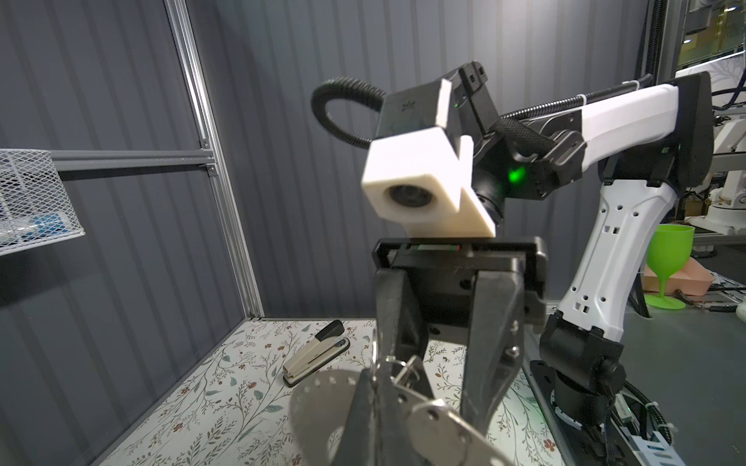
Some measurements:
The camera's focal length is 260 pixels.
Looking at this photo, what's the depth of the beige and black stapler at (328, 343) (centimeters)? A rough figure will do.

58 centimetres

